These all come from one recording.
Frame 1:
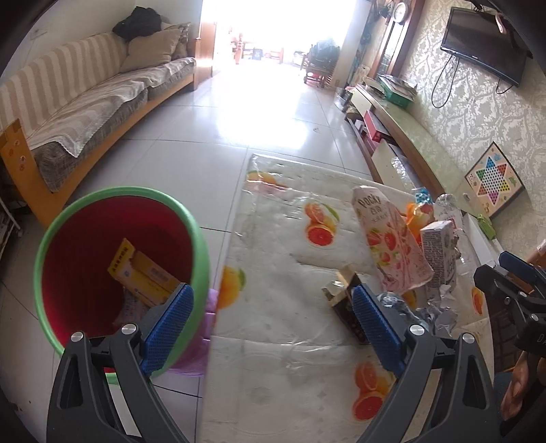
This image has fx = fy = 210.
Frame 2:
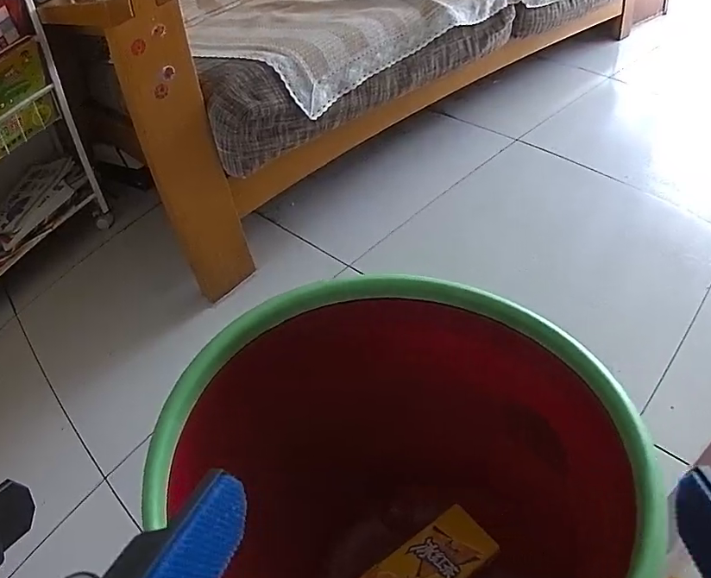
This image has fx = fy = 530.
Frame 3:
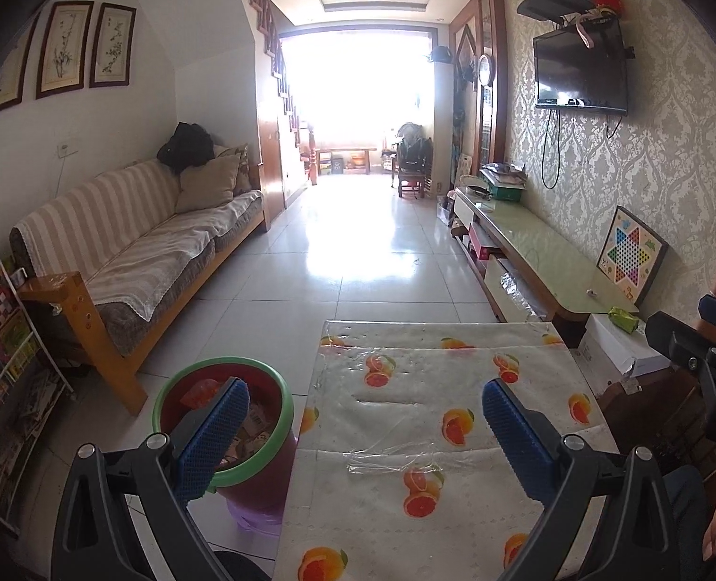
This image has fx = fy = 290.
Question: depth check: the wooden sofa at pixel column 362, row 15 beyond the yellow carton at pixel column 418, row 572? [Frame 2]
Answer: yes

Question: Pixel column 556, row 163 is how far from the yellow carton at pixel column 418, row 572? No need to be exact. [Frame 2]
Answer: ~1067 mm

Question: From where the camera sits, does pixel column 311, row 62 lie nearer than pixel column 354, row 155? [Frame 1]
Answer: no

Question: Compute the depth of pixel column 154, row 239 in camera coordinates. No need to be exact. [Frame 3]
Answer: ~1364 mm

